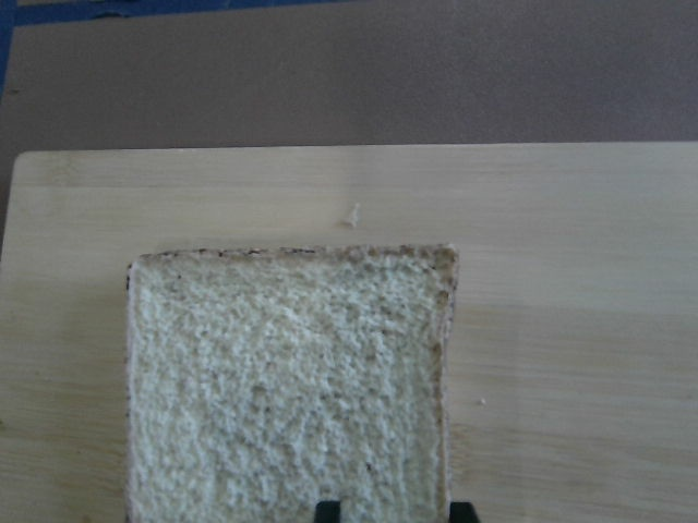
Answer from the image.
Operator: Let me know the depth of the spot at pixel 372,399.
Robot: 14.3 cm.
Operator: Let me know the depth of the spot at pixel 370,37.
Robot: 19.5 cm.
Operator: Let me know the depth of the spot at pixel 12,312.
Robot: 19.7 cm.
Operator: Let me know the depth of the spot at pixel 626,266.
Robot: 15.4 cm.
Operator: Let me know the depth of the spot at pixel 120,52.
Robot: 21.8 cm.
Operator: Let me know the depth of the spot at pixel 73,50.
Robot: 22.3 cm.
